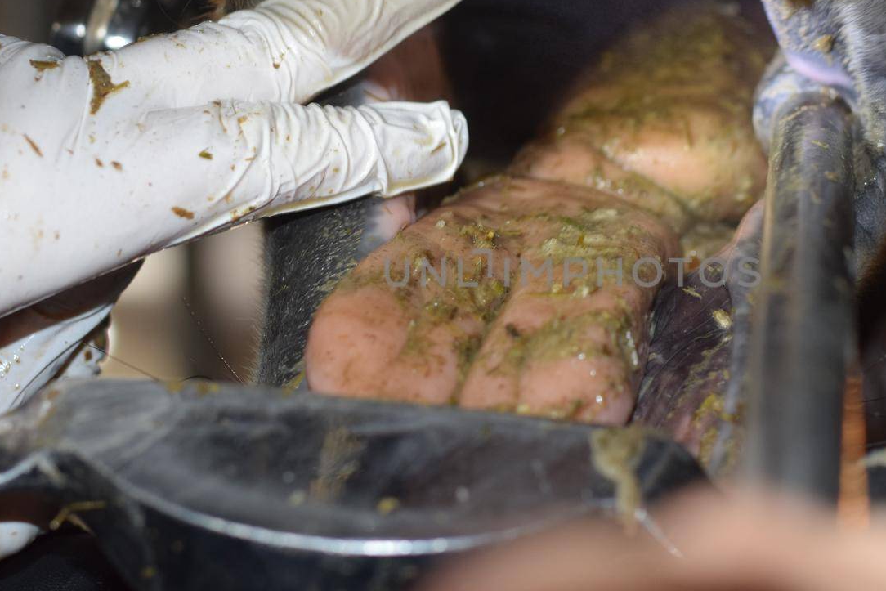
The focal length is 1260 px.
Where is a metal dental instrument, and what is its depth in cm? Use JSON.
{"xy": [803, 303], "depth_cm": 28.4}
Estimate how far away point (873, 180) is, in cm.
37.9
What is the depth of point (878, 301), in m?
0.39
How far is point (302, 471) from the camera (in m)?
0.26
